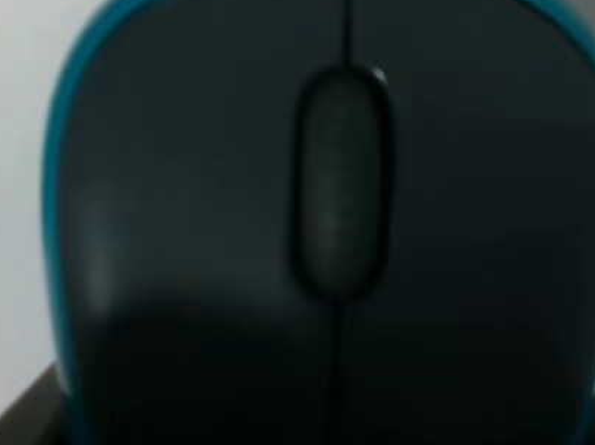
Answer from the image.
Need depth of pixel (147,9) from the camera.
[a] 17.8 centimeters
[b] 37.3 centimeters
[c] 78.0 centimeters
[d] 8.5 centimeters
d
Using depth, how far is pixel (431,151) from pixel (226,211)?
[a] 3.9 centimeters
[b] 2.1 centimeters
b
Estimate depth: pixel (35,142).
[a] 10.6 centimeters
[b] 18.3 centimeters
b
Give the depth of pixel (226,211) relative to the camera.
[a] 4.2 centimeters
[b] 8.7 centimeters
b
